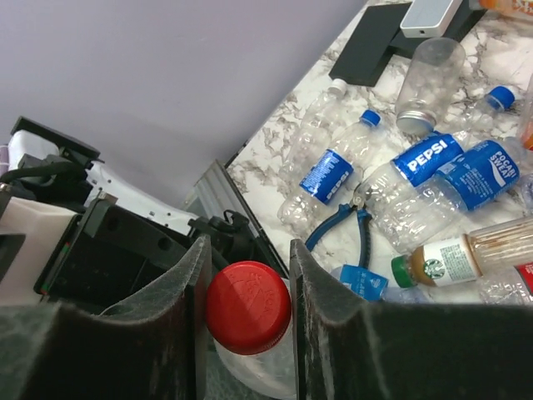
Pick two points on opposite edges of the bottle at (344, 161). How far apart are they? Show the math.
Real size ≈ 23.2 cm
Edge pixels: (292, 227), (380, 117)
Size in the image = sqrt((380 - 292)^2 + (227 - 117)^2) = 141 px
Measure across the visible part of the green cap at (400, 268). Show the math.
Real size ≈ 3.8 cm
Edge pixels: (397, 256), (406, 287)
Size in the image = sqrt((406 - 397)^2 + (287 - 256)^2) = 32 px
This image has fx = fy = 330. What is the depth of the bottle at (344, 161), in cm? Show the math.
Distance = focal length * real size / size in the image = 330 * 23.2 / 141 = 54.3 cm
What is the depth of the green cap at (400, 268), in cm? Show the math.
Distance = focal length * real size / size in the image = 330 * 3.8 / 32 = 39.2 cm
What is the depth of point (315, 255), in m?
0.547
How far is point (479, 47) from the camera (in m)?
0.489
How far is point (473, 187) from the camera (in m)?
0.377
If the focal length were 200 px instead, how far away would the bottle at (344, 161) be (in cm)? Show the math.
Distance = focal length * real size / size in the image = 200 * 23.2 / 141 = 32.9 cm
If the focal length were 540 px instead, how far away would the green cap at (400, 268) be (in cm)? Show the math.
Distance = focal length * real size / size in the image = 540 * 3.8 / 32 = 64.1 cm
